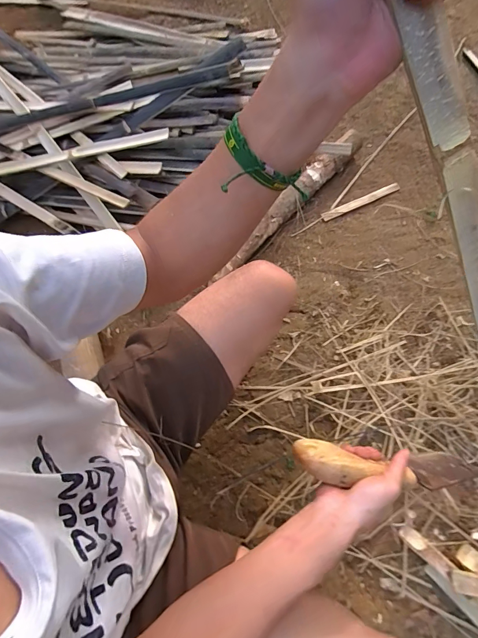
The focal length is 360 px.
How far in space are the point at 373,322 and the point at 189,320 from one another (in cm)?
49.4

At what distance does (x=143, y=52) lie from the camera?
120.7 centimetres

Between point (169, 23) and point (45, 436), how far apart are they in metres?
1.57

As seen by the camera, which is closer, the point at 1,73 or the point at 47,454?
the point at 47,454

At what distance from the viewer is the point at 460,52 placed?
3.924 ft

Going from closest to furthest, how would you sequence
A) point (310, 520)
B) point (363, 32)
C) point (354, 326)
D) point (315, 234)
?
point (363, 32), point (310, 520), point (354, 326), point (315, 234)

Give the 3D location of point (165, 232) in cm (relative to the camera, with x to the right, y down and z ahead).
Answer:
(-6.8, -8.1, 33.8)

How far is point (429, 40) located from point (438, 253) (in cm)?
79.5

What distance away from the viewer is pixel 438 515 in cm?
69.8

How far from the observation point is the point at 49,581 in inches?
8.42

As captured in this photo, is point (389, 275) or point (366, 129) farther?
point (366, 129)

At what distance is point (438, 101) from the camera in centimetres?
25.6

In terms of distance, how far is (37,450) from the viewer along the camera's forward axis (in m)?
0.29

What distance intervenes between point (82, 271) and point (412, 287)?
82.5 cm

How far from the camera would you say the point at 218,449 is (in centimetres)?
79.8

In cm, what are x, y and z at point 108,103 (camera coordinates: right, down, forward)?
(-33.9, -56.6, 96.1)

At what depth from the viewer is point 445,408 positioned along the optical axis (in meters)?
0.76

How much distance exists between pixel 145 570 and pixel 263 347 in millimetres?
338

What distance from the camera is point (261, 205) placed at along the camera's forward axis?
299mm

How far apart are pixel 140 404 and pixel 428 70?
51.0 cm

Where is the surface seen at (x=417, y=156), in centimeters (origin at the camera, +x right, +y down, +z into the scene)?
(53.3, -48.3, 104.7)

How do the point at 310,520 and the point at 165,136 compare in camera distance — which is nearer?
the point at 310,520

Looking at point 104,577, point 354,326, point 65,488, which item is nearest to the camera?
point 65,488
